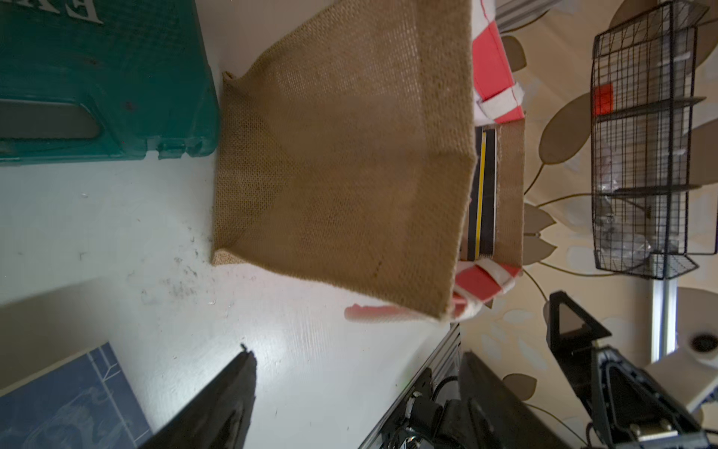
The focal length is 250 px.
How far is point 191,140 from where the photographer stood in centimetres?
20.2

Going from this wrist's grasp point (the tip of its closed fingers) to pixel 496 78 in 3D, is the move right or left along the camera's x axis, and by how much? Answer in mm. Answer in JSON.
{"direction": "right", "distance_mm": 126}

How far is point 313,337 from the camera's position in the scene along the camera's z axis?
0.357m

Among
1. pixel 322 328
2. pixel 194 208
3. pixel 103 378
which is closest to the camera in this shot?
pixel 103 378

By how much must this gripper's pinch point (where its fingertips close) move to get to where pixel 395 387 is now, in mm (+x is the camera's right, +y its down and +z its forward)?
(78, 263, 418)

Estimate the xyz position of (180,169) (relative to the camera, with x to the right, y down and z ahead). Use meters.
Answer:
(-0.170, -0.049, 0.239)

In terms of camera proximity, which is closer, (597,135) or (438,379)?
(597,135)

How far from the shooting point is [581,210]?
1.788ft

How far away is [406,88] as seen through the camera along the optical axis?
0.135 metres

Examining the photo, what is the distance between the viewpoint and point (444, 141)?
0.130 m

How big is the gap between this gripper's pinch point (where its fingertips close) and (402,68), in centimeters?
13.5

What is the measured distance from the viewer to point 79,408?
0.160 m

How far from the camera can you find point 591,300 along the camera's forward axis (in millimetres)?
559

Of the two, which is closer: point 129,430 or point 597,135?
point 129,430

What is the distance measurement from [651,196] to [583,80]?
10.07 inches

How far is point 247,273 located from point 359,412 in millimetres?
316

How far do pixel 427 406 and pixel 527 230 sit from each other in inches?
17.58

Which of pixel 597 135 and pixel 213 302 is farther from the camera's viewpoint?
pixel 597 135

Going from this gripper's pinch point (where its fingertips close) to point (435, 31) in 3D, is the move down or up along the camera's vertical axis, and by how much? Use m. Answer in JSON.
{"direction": "up", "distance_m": 0.134}

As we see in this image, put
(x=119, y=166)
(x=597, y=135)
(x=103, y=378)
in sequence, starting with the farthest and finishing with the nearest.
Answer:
(x=597, y=135) → (x=119, y=166) → (x=103, y=378)

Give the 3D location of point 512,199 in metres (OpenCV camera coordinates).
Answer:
(0.187, -0.027, 0.302)

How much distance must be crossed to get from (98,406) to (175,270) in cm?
10.1

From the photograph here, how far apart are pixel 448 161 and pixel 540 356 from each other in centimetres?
75.4

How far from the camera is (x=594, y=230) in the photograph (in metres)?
0.435

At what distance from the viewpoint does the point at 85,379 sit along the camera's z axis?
162 mm

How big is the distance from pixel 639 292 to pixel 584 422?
1.110ft

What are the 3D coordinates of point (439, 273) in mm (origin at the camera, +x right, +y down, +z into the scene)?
(38, 22, 116)
